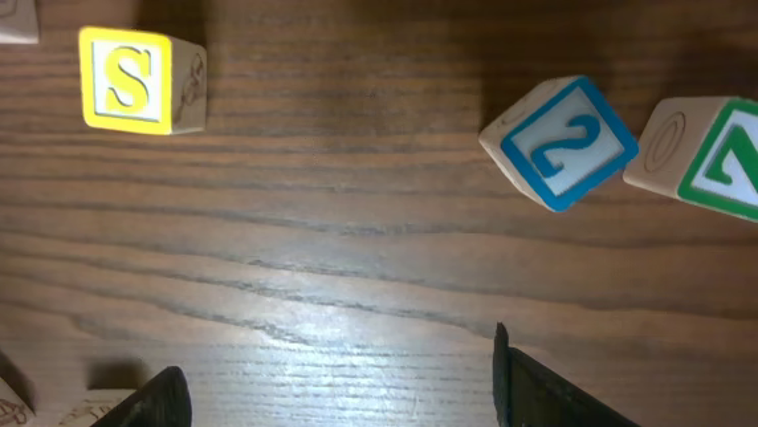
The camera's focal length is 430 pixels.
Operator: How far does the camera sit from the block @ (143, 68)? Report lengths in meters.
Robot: 0.131 meters
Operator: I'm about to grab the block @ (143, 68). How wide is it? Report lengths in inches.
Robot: 1.5 inches
